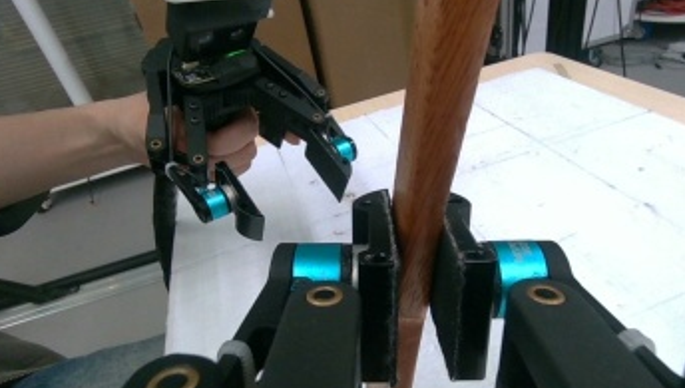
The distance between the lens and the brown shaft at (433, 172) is 8.2 cm.
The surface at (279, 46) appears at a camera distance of 194.2 cm.
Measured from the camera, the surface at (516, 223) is 34.1 cm away.
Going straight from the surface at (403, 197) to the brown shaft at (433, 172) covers 1.0 cm.
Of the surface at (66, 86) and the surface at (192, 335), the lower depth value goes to the surface at (192, 335).
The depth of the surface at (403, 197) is 9.0 cm.
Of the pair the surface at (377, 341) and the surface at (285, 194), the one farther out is the surface at (285, 194).
